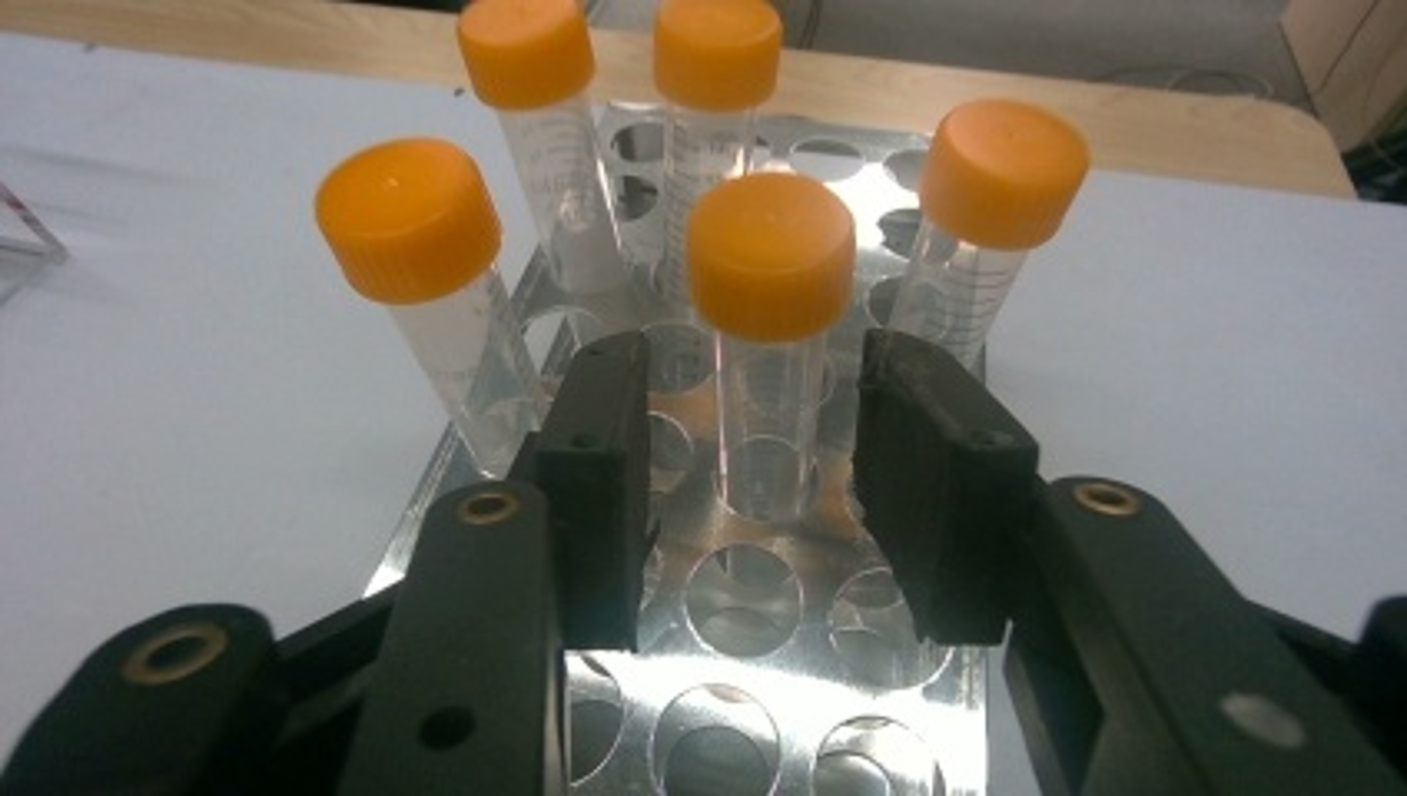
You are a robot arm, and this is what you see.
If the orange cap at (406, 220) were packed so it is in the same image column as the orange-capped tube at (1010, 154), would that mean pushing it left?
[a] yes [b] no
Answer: b
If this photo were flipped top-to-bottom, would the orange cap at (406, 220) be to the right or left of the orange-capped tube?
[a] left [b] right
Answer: a
